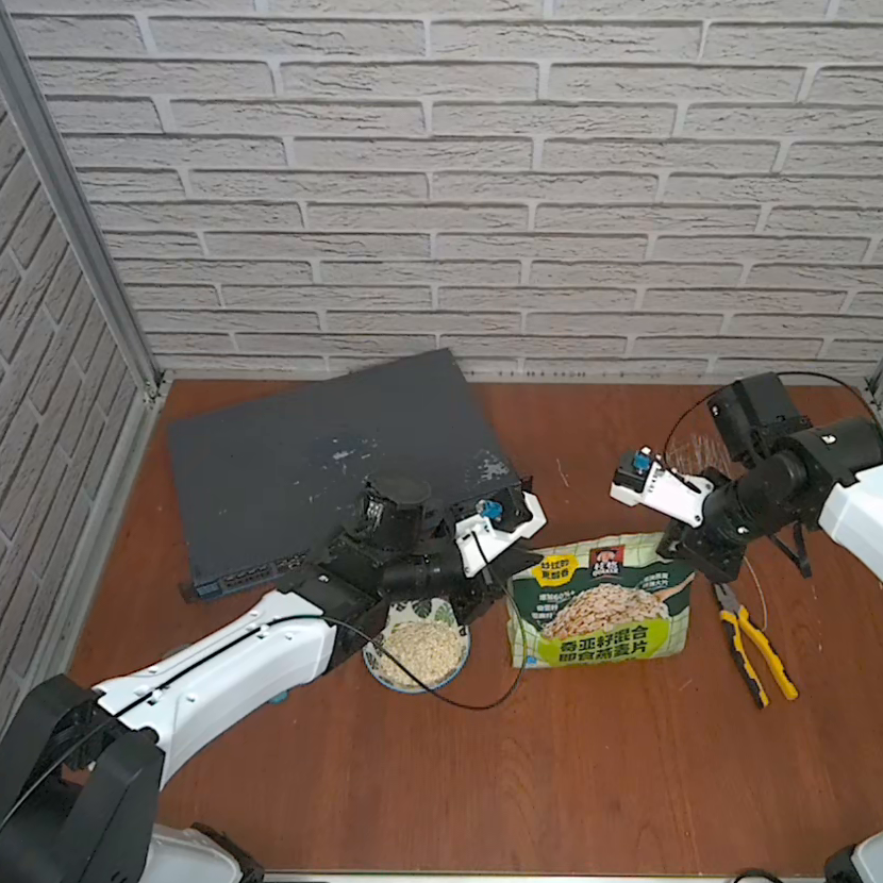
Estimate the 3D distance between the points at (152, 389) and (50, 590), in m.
0.378
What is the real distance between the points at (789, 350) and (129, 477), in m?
1.037
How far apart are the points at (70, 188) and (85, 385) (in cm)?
26.7
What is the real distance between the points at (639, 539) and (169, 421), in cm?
77.4
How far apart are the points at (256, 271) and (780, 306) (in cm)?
78.1
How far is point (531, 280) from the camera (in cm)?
113.3
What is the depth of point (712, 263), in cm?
110.4
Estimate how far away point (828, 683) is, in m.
0.922
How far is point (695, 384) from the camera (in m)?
1.241
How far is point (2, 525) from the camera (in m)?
0.890
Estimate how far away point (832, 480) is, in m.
0.556
